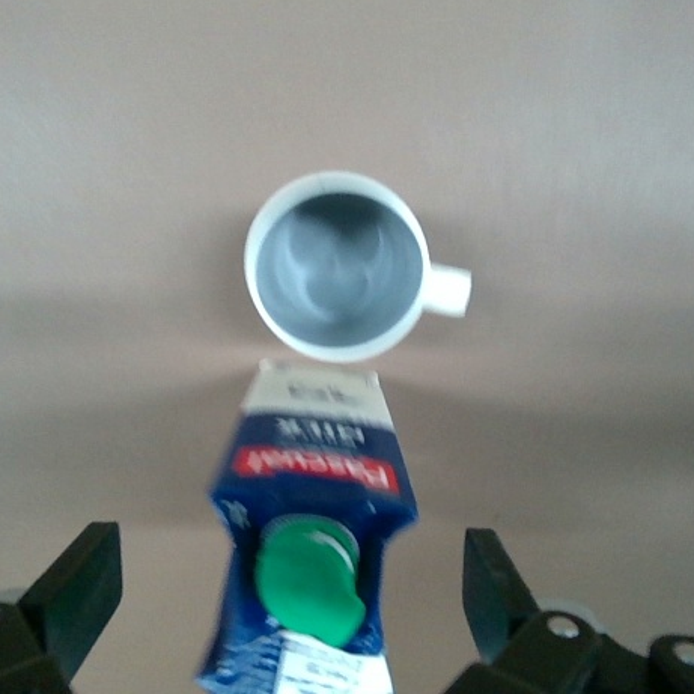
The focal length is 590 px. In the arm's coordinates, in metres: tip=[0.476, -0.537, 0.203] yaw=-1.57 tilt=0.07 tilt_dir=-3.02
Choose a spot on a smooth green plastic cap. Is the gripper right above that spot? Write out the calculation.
Smooth green plastic cap: pixel (306, 566)
Going straight down, the gripper lands at: (296, 527)
Offset right in the image ≈ 0.003 m
Offset up in the image ≈ -0.011 m
Image right, in the arm's axes = (cos(yaw), sin(yaw)) = (cos(-1.57), sin(-1.57)) = (0.001, -1.000)
Image up, in the arm's axes = (-sin(yaw), cos(yaw)) = (1.000, 0.001)
Move = offset right × image right + offset up × image up = 0.003 × (0.001, -1.000) + (-0.011) × (1.000, 0.001) = (-0.011, -0.003) m
Target = tip + move = (0.476, -0.537) + (-0.011, -0.003) = (0.465, -0.540) m
Distance to move = √((-0.011)² + (-0.003)²) = 0.011 m
Lined up (within 0.02 m)? 0.011 < 0.02, so yes
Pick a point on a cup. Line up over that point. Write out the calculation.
Cup: pixel (343, 279)
Going straight down, the gripper lands at: (296, 527)
Offset right in the image ≈ 0.022 m
Offset up in the image ≈ 0.068 m
Image right, in the arm's axes = (cos(yaw), sin(yaw)) = (cos(-1.57), sin(-1.57)) = (0.001, -1.000)
Image up, in the arm's axes = (-sin(yaw), cos(yaw)) = (1.000, 0.001)
Move = offset right × image right + offset up × image up = 0.022 × (0.001, -1.000) + 0.068 × (1.000, 0.001) = (0.068, -0.022) m
Target = tip + move = (0.476, -0.537) + (0.068, -0.022) = (0.544, -0.559) m
Distance to move = √(0.068² + (-0.022)²) = 0.071 m
Lined up before moving (within 0.02 m)? 0.071 ≥ 0.02, so no
